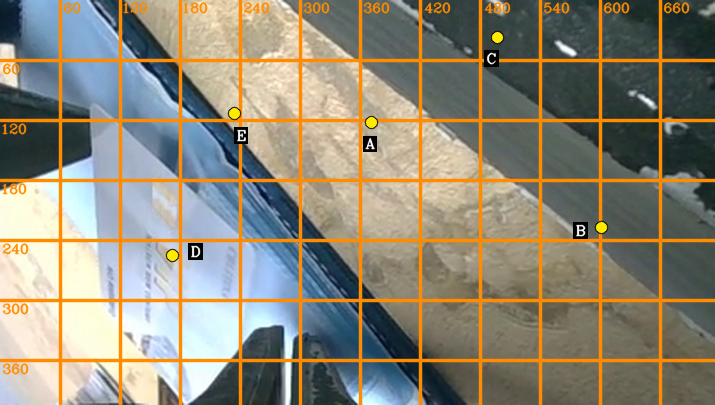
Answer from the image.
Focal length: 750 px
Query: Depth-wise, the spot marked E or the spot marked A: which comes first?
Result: The spot marked A.
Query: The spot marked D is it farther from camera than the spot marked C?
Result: Yep.
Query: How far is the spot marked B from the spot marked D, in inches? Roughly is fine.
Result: 5 inches.
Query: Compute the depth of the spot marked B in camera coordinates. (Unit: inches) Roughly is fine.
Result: 4 inches.
